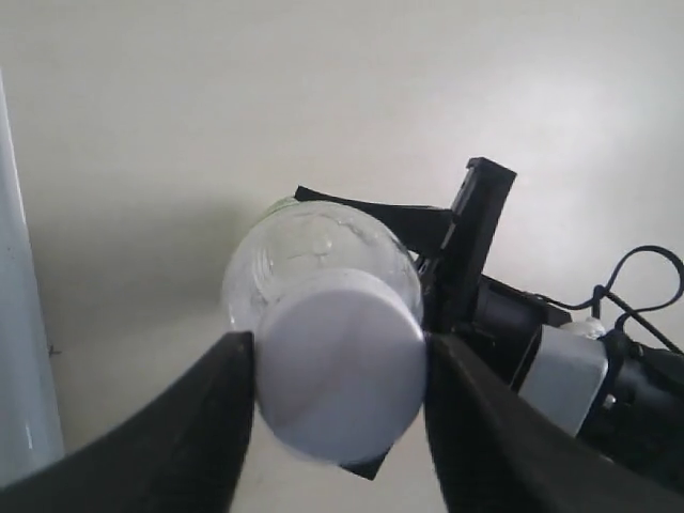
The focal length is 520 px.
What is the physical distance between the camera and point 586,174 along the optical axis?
1.659ft

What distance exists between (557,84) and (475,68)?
0.101 m

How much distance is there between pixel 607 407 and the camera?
0.243 meters

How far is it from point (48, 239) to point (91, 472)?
252 mm

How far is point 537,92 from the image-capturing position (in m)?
0.468

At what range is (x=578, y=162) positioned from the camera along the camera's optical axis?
0.500 m

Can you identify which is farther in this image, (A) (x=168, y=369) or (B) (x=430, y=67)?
(B) (x=430, y=67)

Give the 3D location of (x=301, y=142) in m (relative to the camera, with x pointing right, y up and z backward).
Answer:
(-0.026, 0.061, -0.355)

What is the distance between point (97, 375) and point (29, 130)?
0.138 meters

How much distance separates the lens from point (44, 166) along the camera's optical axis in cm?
28.0

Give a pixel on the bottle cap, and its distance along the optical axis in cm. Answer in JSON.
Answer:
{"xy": [339, 363], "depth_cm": 11.1}

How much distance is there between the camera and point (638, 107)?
21.28 inches

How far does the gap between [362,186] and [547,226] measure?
7.96 inches

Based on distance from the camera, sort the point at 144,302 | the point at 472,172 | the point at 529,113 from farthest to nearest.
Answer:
the point at 529,113, the point at 144,302, the point at 472,172

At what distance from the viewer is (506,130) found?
17.76 inches

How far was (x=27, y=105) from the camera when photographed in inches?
10.83

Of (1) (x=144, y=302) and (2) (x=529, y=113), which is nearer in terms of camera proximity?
(1) (x=144, y=302)

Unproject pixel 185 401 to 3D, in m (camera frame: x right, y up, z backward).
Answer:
(-0.025, -0.027, -0.085)
